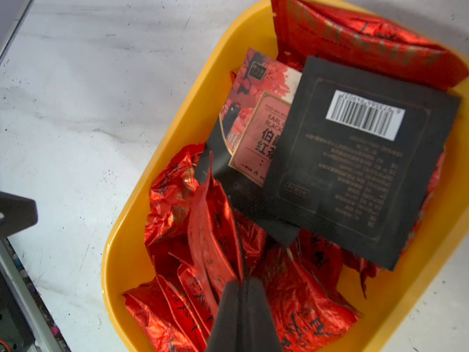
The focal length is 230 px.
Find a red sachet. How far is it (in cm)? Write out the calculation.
Pixel: (357, 39)
Edge pixels: (274, 27), (468, 74)
Size in the image = √((468 - 274)² + (74 - 27)²) = 200 px
True size ≈ 10.8 cm
Depth = focal length × true size / size in the image = 230 × 10.8 / 200 = 12.4 cm
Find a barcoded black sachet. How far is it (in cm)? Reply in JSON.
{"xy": [368, 126], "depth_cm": 12.2}
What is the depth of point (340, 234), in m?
0.13
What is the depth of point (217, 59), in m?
0.15
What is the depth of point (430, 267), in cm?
10.9
